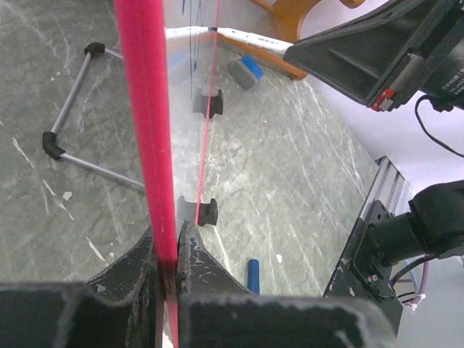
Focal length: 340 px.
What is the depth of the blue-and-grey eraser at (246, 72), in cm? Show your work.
Physical size ≈ 4.3 cm
Edge pixels: (237, 60), (255, 83)
Size in pixels = √((255 - 237)² + (83 - 60)²) = 29 px
Depth = focal length · physical size / size in pixels = 340 · 4.3 / 29 = 50.4 cm
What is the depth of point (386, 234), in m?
0.477
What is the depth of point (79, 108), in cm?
31.7
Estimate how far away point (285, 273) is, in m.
0.379
